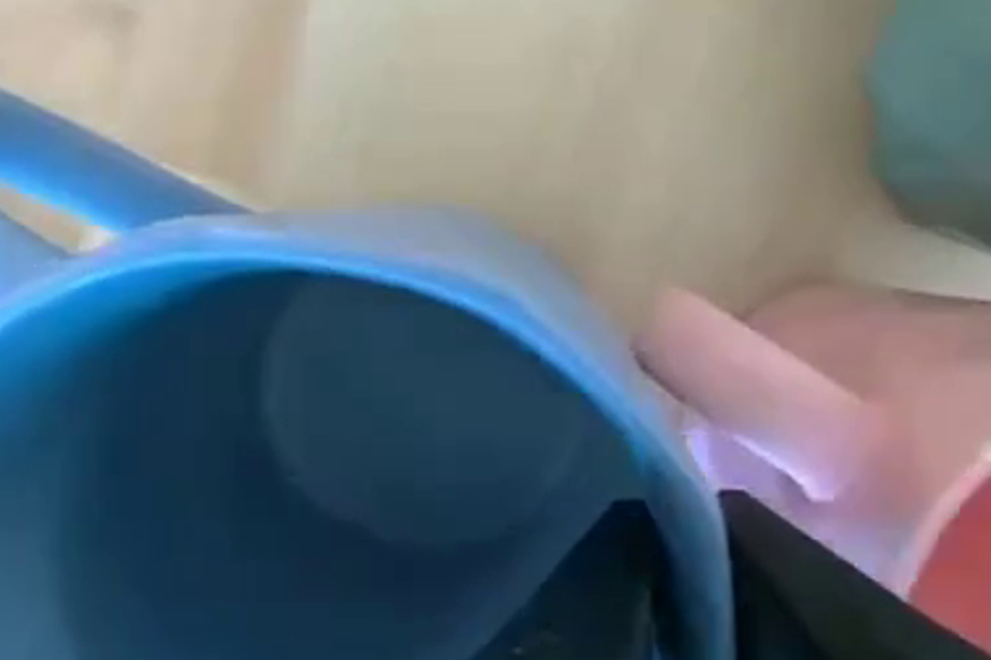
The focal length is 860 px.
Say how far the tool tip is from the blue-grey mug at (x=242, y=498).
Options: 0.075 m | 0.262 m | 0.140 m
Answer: 0.075 m
